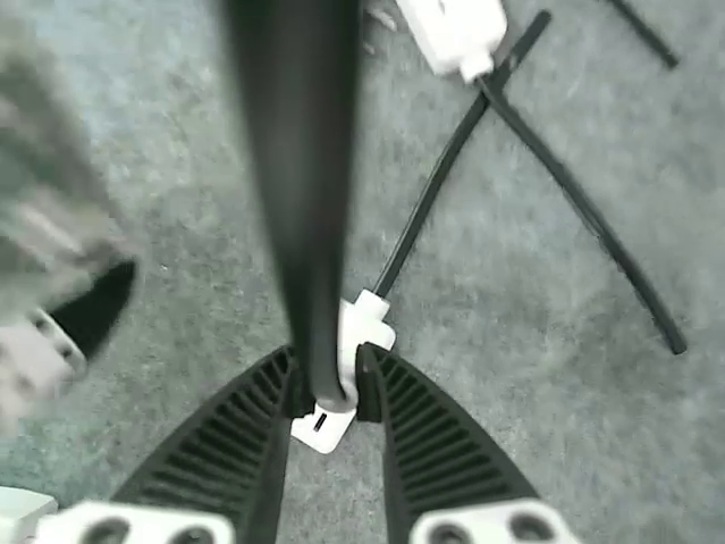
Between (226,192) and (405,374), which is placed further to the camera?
(226,192)

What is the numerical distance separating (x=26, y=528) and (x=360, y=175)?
6.91 inches

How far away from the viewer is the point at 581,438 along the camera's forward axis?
0.19 metres

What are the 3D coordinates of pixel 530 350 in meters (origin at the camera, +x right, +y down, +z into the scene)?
(0.063, 0.029, 0.191)

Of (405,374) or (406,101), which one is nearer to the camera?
(405,374)

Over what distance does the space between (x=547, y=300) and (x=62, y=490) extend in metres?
0.20

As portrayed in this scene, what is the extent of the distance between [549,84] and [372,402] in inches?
5.88

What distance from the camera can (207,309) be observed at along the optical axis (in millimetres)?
204

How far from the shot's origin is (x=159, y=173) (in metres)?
0.21

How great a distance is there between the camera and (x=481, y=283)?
0.20m

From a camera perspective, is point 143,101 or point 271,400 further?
point 143,101

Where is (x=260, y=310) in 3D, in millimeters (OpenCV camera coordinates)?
(-40, 15, 202)

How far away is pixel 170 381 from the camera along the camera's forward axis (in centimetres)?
20.3

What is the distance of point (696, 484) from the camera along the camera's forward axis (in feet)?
0.60

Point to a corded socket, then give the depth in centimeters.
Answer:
(365, 321), 18.3 centimeters

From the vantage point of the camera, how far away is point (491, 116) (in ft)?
0.66

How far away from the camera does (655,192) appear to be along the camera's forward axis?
0.630 ft

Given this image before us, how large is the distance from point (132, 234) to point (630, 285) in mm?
195
